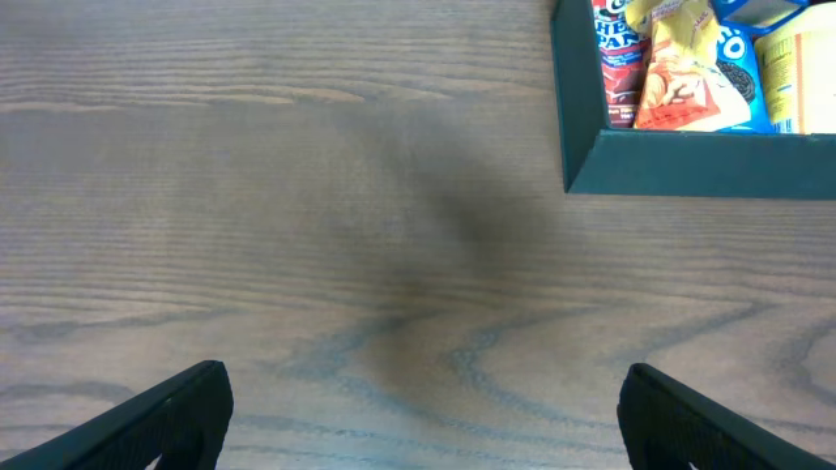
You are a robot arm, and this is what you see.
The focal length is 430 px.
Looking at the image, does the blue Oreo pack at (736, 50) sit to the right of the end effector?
yes
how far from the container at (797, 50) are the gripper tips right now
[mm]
330 millimetres
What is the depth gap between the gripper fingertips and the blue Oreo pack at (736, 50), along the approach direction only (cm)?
22.7 centimetres
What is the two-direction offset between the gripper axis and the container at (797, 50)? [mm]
238 millimetres to the right; 60 millimetres up
